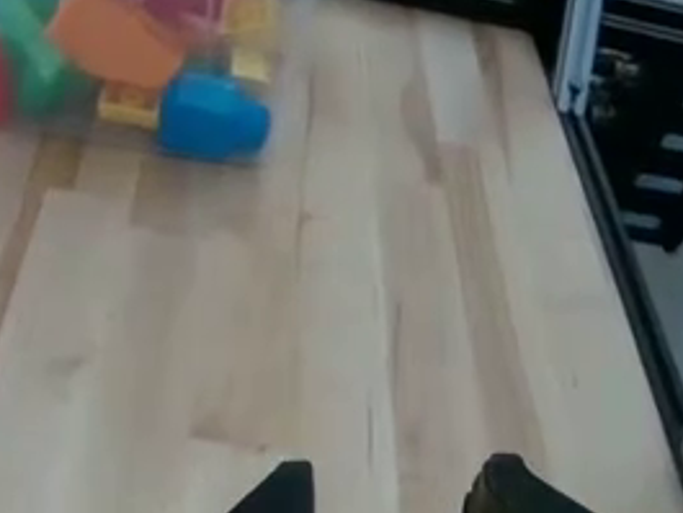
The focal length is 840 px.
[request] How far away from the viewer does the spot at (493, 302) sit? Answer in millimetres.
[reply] ~450 millimeters
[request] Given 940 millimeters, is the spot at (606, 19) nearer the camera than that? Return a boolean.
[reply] true
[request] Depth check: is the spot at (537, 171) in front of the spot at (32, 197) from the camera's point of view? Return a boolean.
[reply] false
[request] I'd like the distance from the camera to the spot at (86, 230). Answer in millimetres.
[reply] ~416 millimeters
